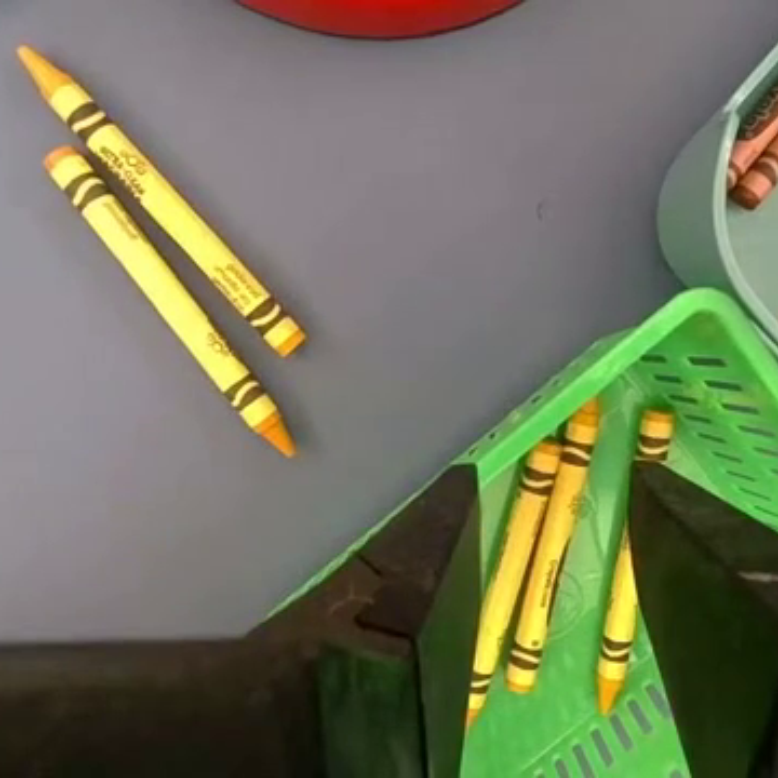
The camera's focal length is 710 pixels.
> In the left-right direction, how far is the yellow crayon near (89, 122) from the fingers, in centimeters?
That's 10.3cm left.
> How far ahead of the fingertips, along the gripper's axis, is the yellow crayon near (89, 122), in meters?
The yellow crayon near (89, 122) is 0.078m ahead.
